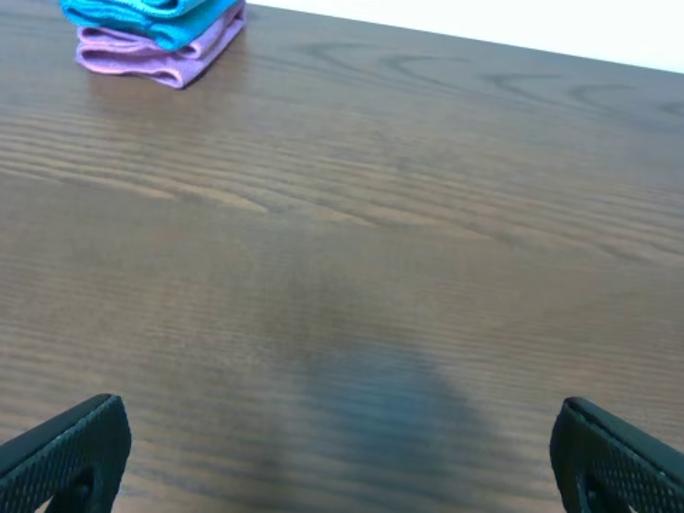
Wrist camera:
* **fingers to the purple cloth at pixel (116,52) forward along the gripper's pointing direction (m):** 0.35
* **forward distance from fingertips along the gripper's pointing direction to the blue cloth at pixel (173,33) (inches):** 14
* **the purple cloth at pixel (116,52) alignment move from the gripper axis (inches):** 7 left and 2 up
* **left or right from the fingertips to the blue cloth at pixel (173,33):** left
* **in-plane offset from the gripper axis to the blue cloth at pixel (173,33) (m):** 0.13 left and 0.07 up
